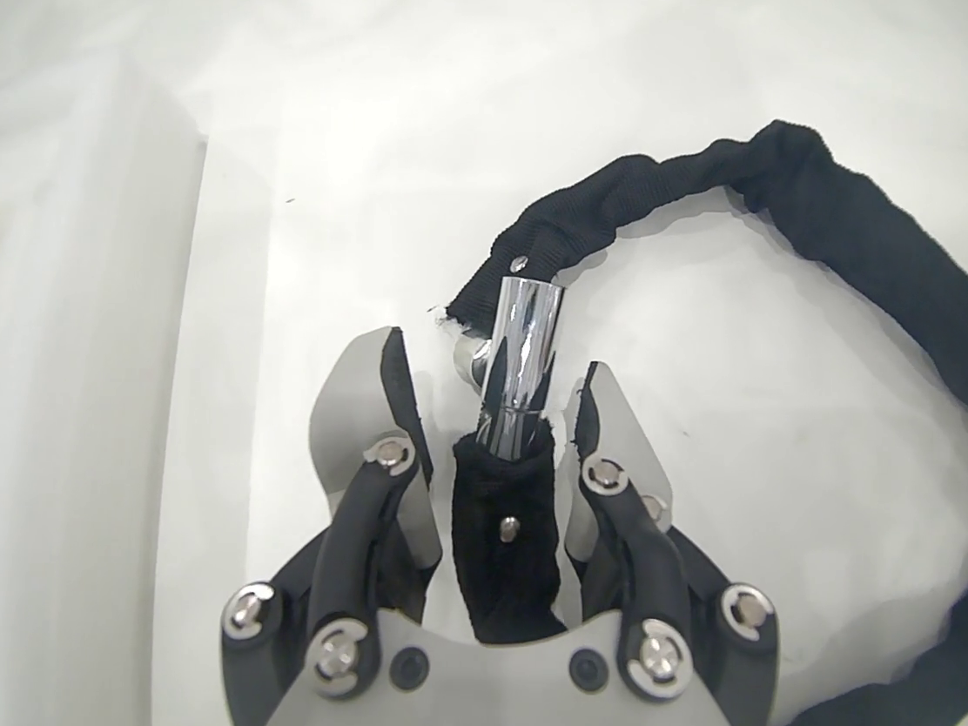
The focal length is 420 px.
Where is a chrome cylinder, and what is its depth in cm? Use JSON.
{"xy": [519, 366], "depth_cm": 11.2}
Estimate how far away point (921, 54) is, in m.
0.165
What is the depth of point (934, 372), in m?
0.130
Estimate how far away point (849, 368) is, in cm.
13.2
